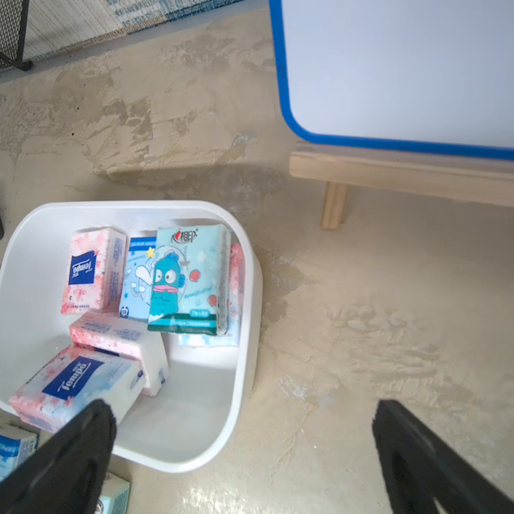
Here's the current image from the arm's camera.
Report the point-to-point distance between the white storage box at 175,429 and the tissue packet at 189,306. 3.4 inches
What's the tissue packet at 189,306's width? 2.2 inches
